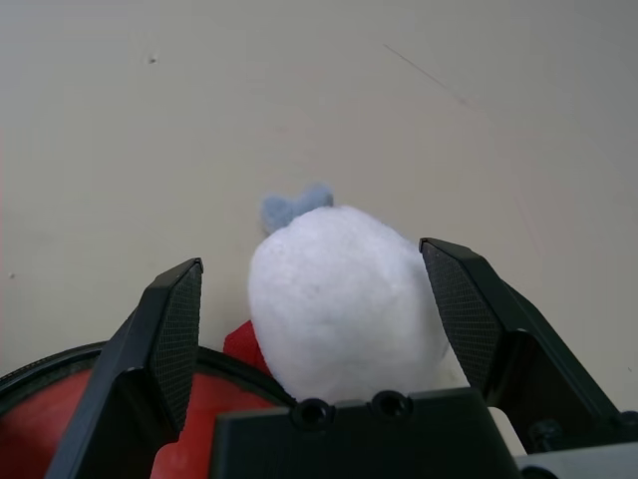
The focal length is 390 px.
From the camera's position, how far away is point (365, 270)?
0.429ft

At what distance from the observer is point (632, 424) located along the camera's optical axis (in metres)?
0.06

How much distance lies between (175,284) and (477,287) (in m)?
0.08

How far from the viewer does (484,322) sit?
0.295ft

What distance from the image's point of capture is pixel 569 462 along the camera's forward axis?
0.190ft

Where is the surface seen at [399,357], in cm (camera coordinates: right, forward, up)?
(2.8, 12.8, -3.9)

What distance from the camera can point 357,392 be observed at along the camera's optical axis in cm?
13.1

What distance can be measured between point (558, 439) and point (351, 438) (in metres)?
0.04

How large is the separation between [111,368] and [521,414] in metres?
0.09

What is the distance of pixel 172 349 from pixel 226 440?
3.8cm

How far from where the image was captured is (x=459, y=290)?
104 millimetres

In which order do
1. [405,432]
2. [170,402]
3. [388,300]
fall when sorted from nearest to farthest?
1. [405,432]
2. [170,402]
3. [388,300]

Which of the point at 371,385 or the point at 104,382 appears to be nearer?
the point at 104,382

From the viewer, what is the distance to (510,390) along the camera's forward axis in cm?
8.8

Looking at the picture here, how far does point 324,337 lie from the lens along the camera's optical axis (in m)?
0.13

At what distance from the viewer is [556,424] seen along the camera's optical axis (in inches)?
2.75

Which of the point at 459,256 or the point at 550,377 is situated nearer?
the point at 550,377

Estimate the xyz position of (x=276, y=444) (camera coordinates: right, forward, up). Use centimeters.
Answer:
(-0.6, 6.0, -3.2)

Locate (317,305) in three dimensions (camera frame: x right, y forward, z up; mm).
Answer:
(1, 129, -22)

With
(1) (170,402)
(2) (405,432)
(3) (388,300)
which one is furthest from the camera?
(3) (388,300)

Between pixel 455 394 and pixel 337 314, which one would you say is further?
pixel 337 314

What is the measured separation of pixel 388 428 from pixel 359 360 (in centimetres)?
6.8
